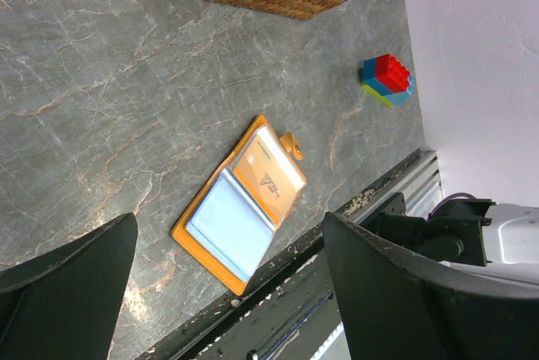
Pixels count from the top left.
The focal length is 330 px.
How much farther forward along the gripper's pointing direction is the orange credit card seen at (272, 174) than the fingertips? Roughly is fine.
~6 inches

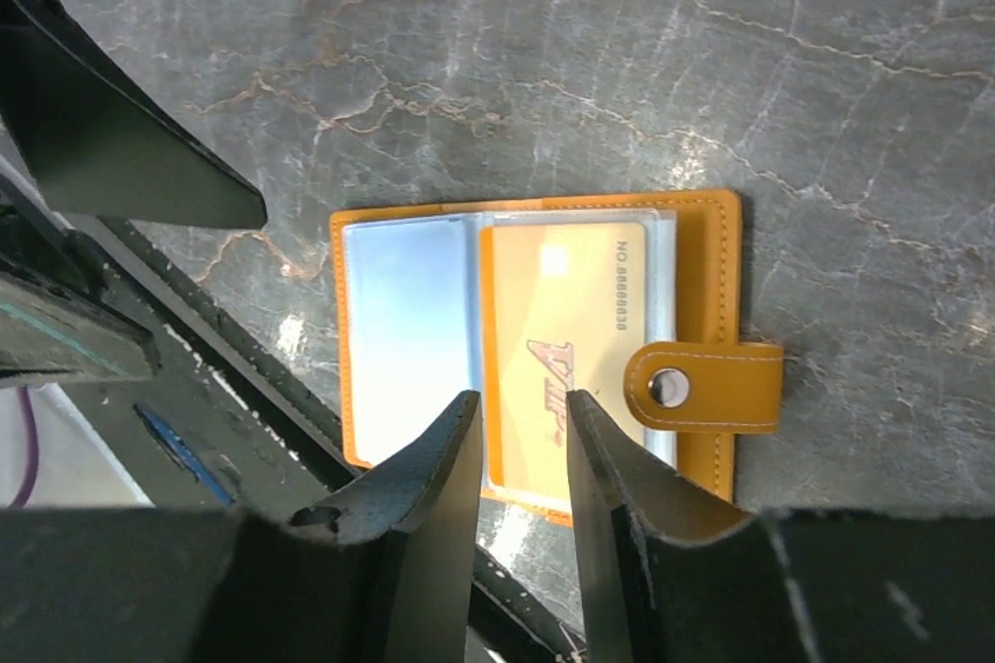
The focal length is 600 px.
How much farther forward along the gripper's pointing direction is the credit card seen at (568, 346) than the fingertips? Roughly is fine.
~1 inch

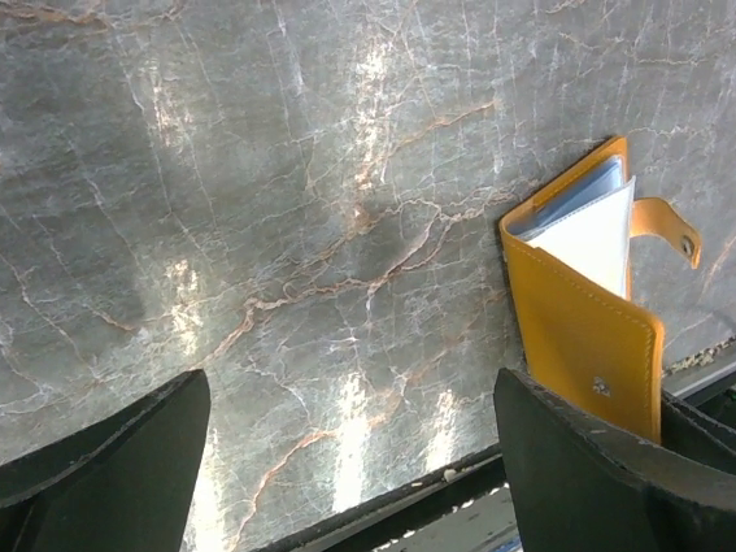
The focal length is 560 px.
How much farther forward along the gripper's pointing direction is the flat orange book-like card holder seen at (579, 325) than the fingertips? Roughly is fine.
~2 inches

